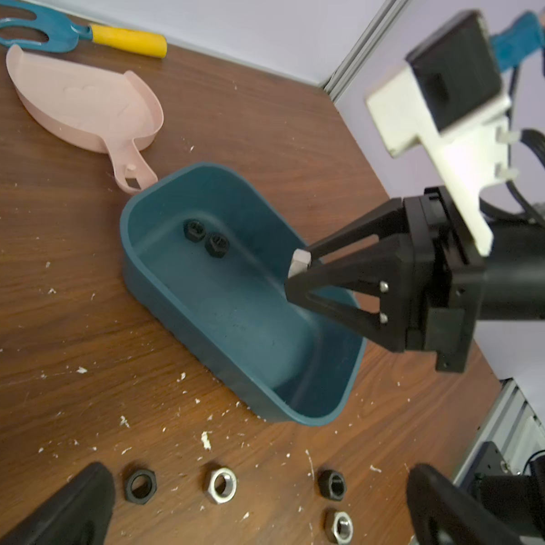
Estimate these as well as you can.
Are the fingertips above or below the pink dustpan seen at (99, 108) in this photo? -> below
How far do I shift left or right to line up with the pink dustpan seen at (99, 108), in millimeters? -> left: 178 mm
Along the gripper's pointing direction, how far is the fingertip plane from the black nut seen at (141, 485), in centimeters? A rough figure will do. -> 8 cm
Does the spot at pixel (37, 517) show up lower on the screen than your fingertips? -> yes
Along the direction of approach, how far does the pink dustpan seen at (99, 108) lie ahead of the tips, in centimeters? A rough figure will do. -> 34 cm
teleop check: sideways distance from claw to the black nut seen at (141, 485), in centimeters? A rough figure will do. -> left: 8 cm
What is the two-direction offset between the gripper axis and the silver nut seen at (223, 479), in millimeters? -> left: 27 mm, then down: 157 mm
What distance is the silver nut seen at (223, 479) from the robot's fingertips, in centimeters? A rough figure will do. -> 19 cm
